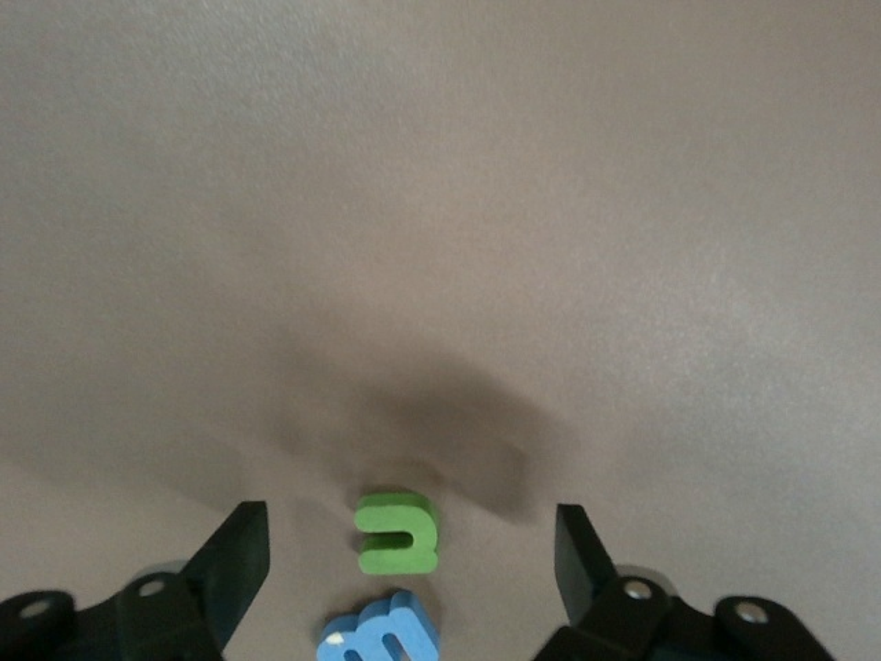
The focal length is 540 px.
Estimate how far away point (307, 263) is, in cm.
14.7
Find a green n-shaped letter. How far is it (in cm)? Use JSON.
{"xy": [398, 532], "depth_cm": 16.7}
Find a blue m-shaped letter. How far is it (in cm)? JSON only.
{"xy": [379, 638], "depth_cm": 16.6}
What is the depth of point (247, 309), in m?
0.150
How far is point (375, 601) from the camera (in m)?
0.171
